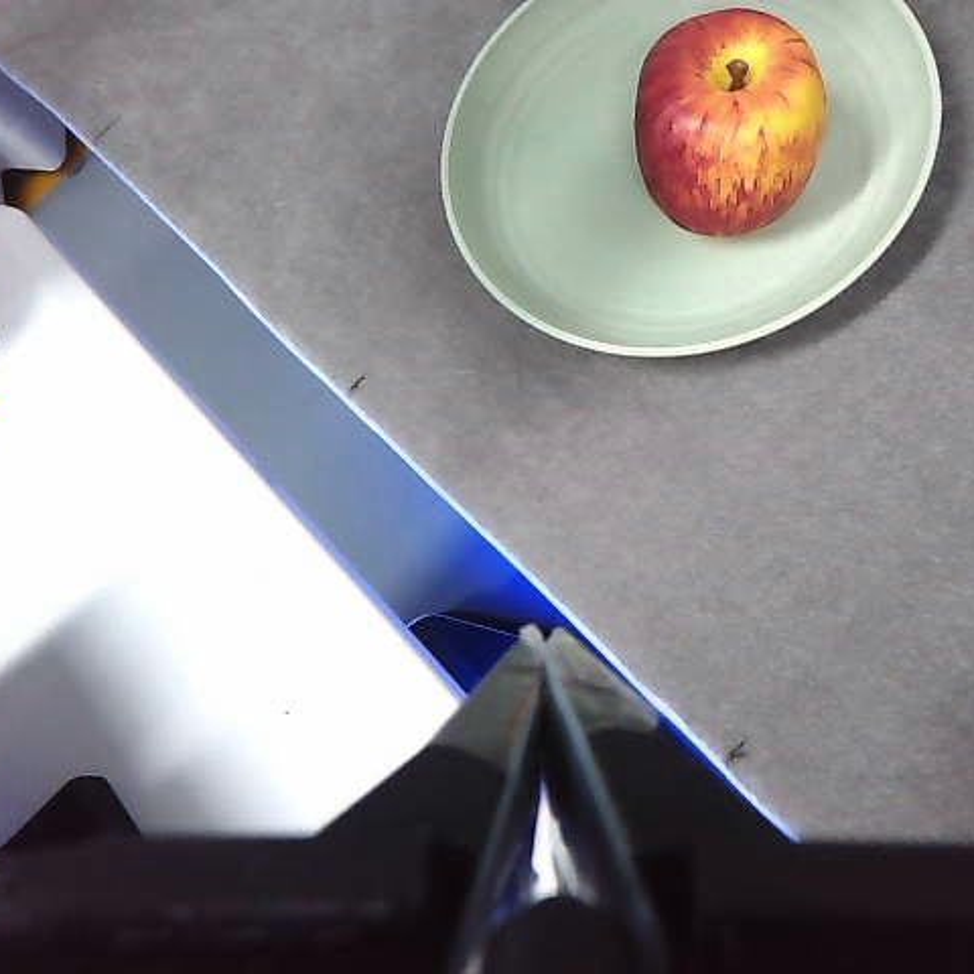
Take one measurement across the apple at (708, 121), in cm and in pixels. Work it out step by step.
True span ≈ 6.6 cm
Edges: (636, 121), (824, 121)
Apparent span = 824 - 636 = 188 px
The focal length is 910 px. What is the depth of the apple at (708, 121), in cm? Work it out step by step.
Depth = focal length · true span / apparent span = 910 · 6.6 / 188 = 31.9 cm
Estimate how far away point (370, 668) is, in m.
0.360
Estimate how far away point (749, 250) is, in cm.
37.1
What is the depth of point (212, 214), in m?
0.448
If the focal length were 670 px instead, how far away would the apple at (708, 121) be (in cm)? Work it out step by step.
Depth = focal length · true span / apparent span = 670 · 6.6 / 188 = 23.5 cm
